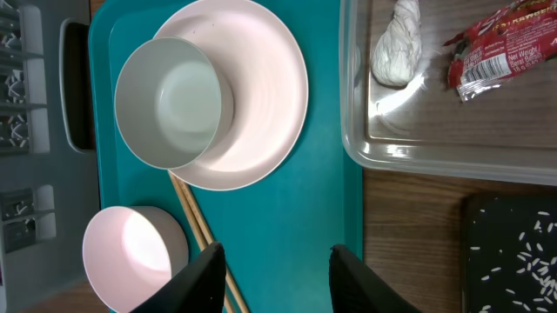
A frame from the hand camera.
Within 50 mm, is the end effector aimed at the white plate at <240, 35>? Answer yes or no. -> No
Are the gripper fingertips closer than 93 mm to the teal tray at <279, 221>? Answer yes or no. -> No
How much farther forward along the tool axis is the white plate at <240, 35> than the fingertips? -> 233 mm.
